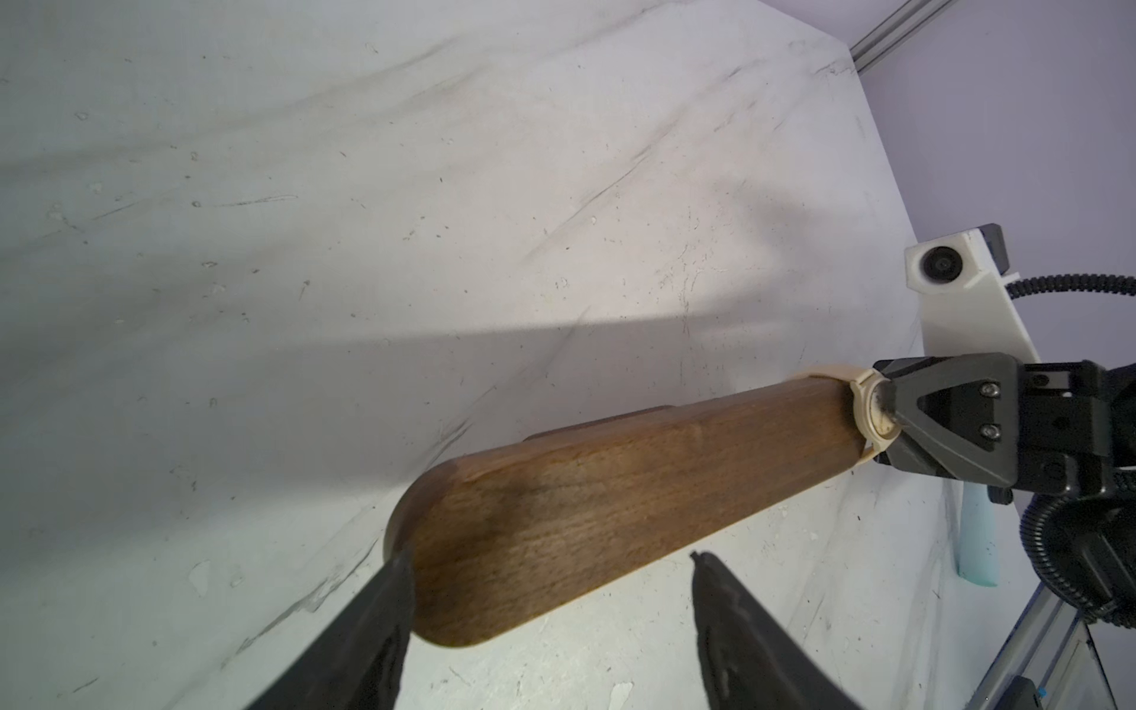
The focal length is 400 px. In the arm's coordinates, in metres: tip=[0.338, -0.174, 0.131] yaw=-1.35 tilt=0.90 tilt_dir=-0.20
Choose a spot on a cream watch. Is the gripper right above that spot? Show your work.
Cream watch: at (872, 412)
Where the gripper would land: (516, 559)
Gap right in the image ≈ 0.191 m
Gap up in the image ≈ 0.055 m
Image right, in the arm's axes = (cos(yaw), sin(yaw)) = (cos(-1.35), sin(-1.35)) = (0.219, -0.976)
Image up, in the arm's axes = (-sin(yaw), cos(yaw)) = (0.976, 0.219)
Move = gap right × image right + gap up × image up = 0.191 × (0.219, -0.976) + 0.055 × (0.976, 0.219) = (0.096, -0.174) m
Target = tip + move = (0.338, -0.174) + (0.096, -0.174) = (0.434, -0.348) m
Distance to move = √(0.096² + (-0.174)²) = 0.199 m
Lined up (within 0.02 m)? 0.199 ≥ 0.02, so no
